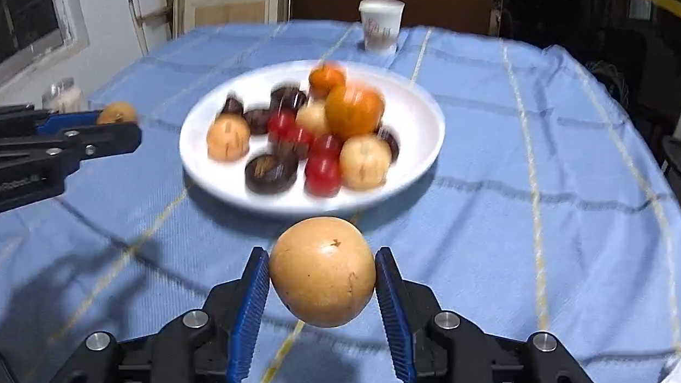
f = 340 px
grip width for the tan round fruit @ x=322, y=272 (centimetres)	3.7
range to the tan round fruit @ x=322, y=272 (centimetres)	10.8
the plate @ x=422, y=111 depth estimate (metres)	0.331
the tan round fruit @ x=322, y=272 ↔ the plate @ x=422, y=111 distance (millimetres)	263
